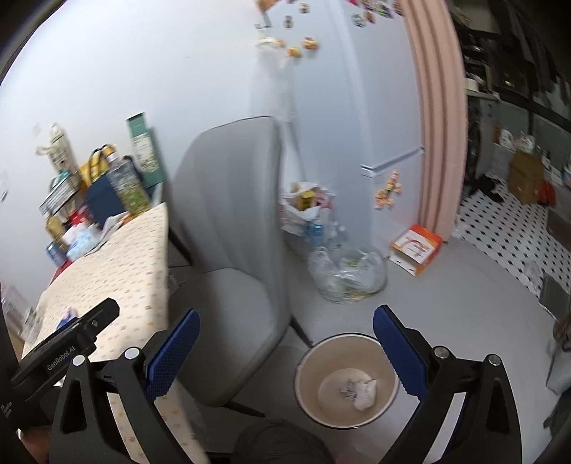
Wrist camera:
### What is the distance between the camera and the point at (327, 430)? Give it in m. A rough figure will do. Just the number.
0.60

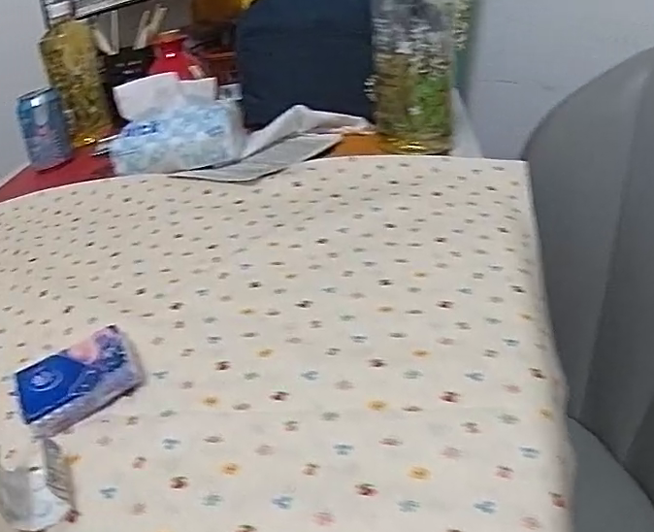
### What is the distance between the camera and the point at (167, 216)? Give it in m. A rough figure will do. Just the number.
0.55

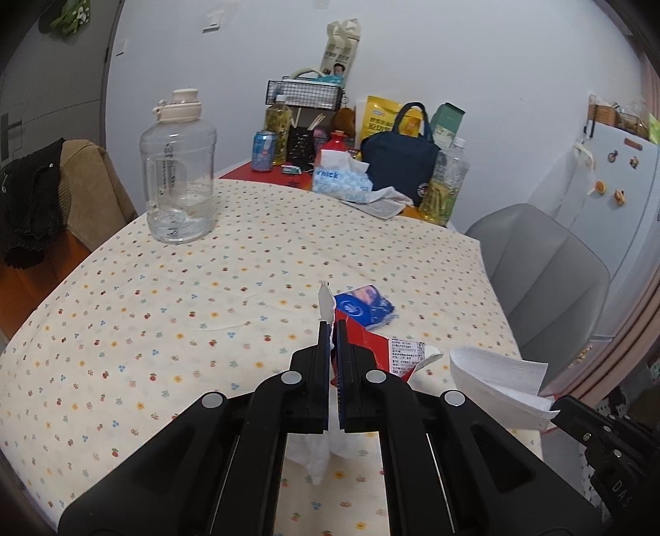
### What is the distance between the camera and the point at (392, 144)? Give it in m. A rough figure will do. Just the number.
0.61

